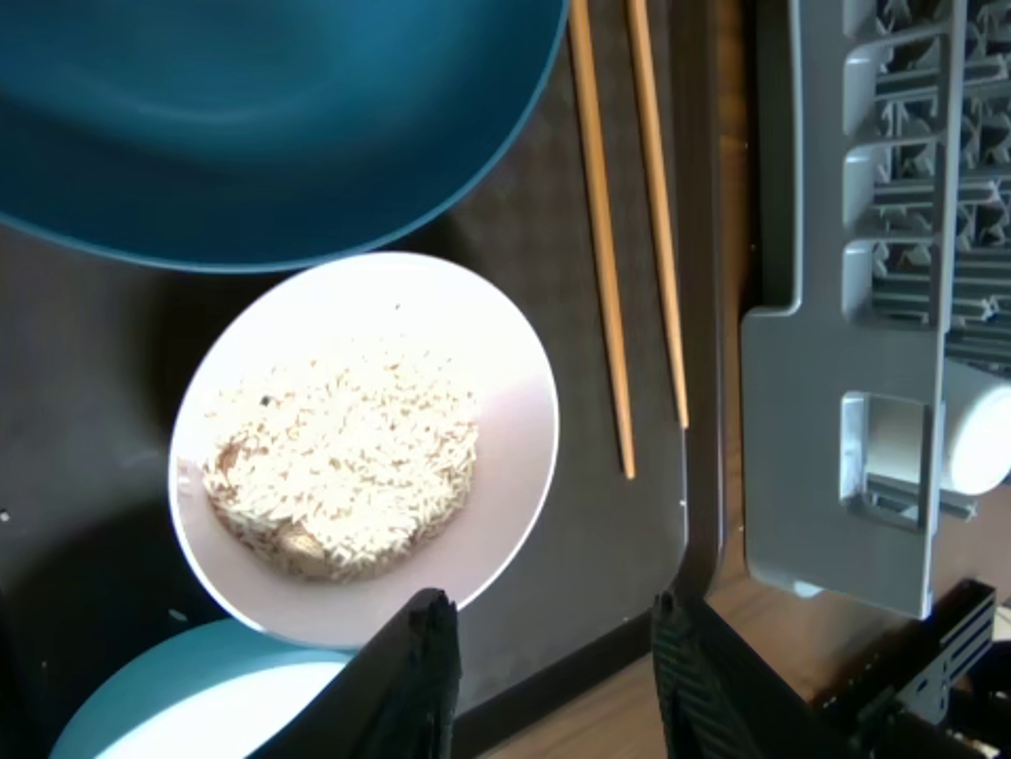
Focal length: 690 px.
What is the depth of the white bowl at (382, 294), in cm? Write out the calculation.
Real size ≈ 11.8 cm
Edges: (173, 517), (550, 377)
Size in the image = √((550 - 173)² + (517 - 377)²) = 402 px
Distance = focal length × real size / size in the image = 690 × 11.8 / 402 = 20.3 cm
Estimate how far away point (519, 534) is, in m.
0.233
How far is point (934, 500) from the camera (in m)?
0.306
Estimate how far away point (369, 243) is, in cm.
18.3
